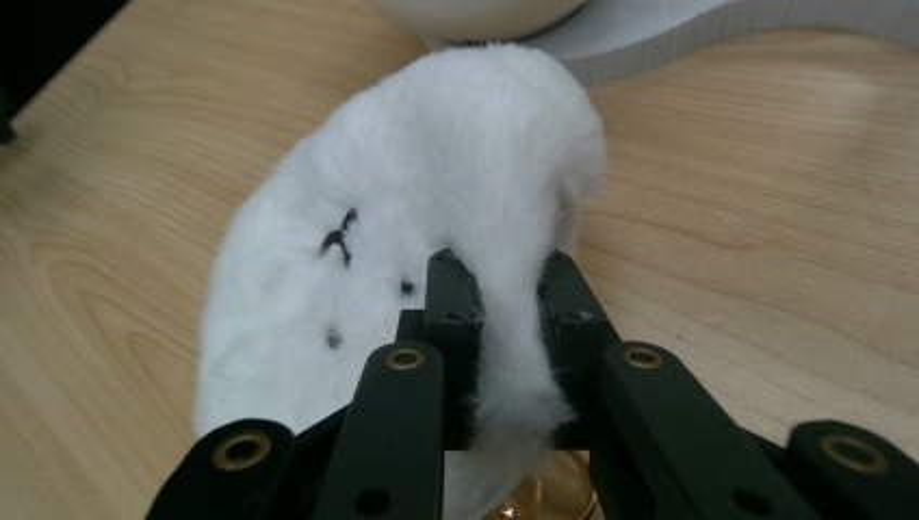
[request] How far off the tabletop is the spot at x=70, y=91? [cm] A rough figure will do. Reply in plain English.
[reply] It's 0 cm up.
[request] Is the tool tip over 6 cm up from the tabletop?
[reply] No.
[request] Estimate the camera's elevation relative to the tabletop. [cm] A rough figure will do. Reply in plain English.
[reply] The camera is at 14 cm.
